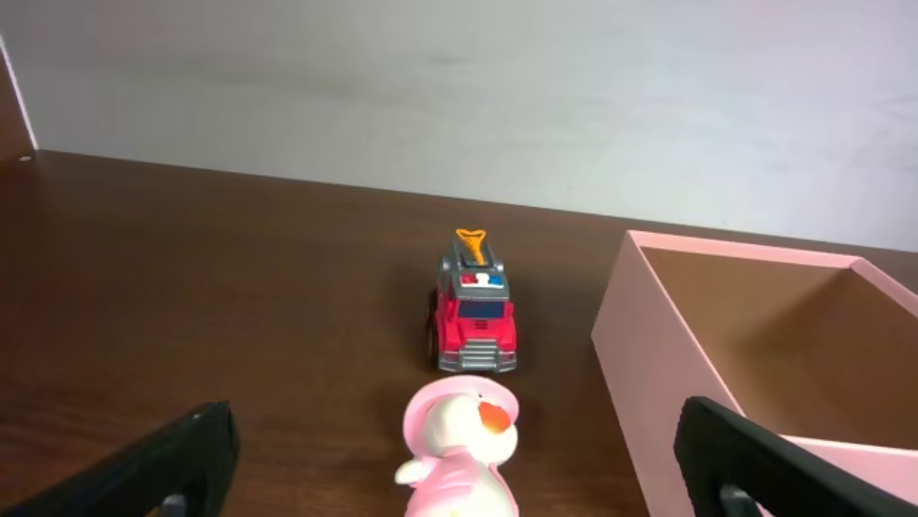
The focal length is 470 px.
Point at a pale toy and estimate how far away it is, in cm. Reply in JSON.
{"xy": [464, 408], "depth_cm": 25.2}
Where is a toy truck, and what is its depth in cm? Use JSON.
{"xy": [469, 322], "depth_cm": 31.9}
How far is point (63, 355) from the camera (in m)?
0.318
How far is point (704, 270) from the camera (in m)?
0.363
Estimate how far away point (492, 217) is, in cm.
59.2
